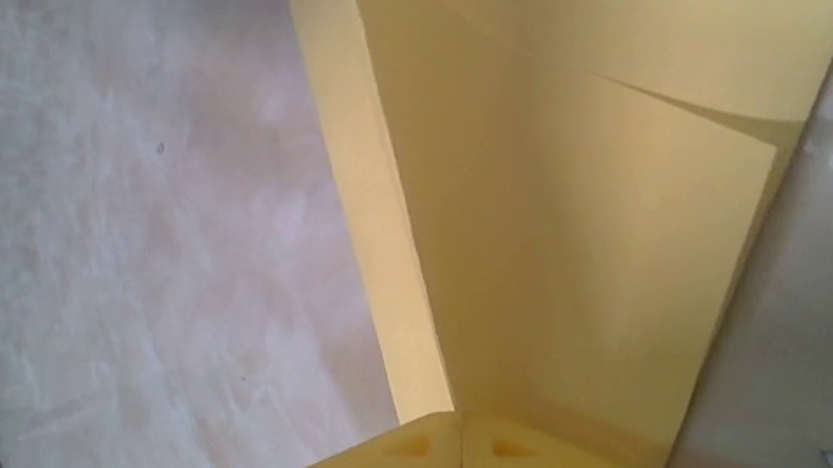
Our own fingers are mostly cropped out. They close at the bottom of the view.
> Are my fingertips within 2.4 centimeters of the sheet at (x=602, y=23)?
nope
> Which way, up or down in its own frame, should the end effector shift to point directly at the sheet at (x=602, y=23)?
up
